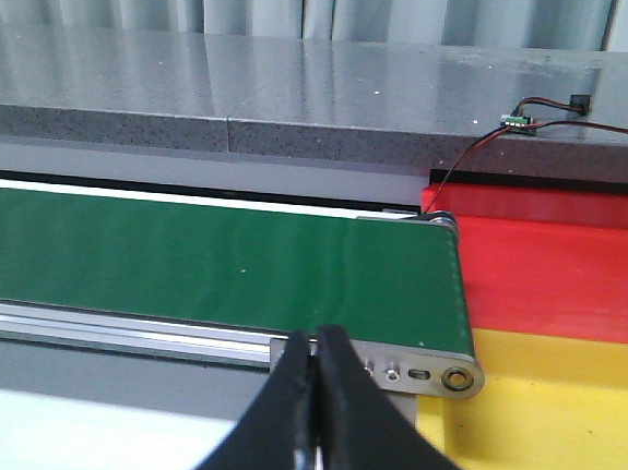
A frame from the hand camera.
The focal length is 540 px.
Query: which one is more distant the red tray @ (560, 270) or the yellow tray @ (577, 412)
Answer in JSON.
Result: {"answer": "red tray"}
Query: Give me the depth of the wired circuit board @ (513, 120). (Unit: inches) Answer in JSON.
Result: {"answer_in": 21.3}
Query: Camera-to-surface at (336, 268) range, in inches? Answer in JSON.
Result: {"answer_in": 14.1}
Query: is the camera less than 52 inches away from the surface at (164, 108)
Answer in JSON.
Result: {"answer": true}
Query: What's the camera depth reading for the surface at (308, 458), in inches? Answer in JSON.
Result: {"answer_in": 2.8}
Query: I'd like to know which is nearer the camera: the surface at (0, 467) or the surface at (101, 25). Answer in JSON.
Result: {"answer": "surface at (0, 467)"}
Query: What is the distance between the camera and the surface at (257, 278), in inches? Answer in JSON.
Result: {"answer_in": 13.6}
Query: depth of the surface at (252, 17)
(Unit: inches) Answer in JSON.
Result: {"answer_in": 44.0}
